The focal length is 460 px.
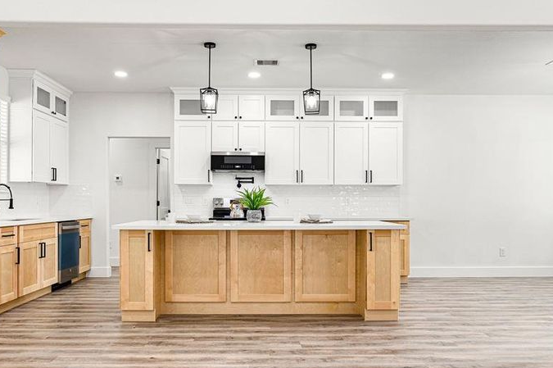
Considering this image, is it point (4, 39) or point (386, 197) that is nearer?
point (4, 39)

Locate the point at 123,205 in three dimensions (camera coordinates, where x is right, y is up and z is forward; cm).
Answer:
(-267, -38, 796)

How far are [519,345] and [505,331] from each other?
1.30ft

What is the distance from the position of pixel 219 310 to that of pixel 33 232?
226cm

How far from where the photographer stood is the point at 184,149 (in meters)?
6.39

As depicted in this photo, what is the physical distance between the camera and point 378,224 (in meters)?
4.07

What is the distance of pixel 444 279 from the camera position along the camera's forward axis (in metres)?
6.50

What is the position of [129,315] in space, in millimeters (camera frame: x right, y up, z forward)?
(-1301, -1165, 3981)

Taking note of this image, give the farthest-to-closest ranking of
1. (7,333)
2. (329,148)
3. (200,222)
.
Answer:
(329,148) > (200,222) > (7,333)

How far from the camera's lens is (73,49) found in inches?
188

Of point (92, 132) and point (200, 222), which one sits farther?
point (92, 132)

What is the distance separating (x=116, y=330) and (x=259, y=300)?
4.16 feet

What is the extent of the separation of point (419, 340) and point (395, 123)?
12.3 feet

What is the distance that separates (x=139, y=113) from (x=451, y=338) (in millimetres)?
5117

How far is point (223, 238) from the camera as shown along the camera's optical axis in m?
4.20

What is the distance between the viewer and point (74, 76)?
5.83 m

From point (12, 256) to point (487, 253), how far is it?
6233 mm

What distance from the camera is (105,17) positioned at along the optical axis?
10.3ft

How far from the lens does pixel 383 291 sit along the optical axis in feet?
13.3

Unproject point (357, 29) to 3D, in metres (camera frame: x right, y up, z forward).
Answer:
(0.57, 1.09, 3.30)

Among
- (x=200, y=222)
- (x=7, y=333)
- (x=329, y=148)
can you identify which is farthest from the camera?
(x=329, y=148)

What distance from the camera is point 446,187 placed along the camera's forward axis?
6.91m

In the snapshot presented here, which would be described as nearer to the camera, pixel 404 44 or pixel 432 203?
pixel 404 44
